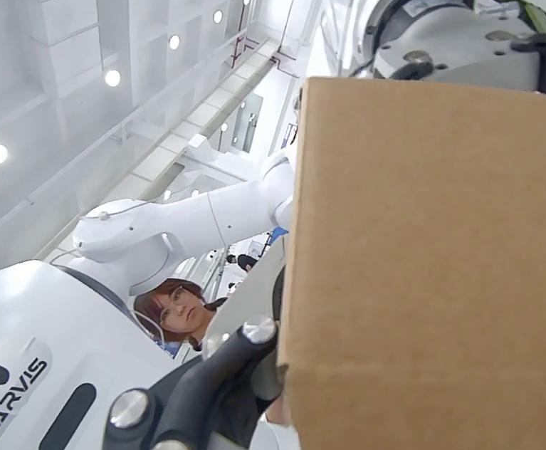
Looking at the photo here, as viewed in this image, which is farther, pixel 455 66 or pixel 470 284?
pixel 455 66

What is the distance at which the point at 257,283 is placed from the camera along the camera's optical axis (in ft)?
0.327

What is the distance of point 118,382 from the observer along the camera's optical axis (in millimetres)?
366

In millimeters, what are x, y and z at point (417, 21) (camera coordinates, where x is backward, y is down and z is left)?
(-164, -106, -74)

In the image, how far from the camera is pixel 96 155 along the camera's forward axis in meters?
5.039

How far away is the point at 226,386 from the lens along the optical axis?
0.073 m

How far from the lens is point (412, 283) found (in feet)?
0.195

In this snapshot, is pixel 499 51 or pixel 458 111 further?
pixel 499 51

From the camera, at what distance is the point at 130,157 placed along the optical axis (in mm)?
5547

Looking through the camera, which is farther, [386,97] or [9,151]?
[9,151]

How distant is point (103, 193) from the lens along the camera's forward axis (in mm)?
5336

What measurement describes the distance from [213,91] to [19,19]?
324.2 cm

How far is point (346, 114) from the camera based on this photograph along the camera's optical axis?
3.49 inches

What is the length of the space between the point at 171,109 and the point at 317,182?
644.6 centimetres

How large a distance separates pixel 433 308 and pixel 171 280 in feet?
3.594

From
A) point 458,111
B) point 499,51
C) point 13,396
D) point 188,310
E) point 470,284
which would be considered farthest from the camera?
point 188,310

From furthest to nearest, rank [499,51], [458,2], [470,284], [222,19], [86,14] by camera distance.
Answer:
[222,19], [86,14], [458,2], [499,51], [470,284]

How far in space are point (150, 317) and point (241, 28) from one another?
22.217 ft

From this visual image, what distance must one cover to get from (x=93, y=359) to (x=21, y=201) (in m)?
5.019

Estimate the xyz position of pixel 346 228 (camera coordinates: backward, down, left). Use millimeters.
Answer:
(-67, 0, -15)

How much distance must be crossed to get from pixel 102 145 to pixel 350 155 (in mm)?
5661

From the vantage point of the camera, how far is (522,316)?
0.055m

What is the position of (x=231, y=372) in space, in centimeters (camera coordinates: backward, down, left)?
(-7.5, 3.2, 0.9)
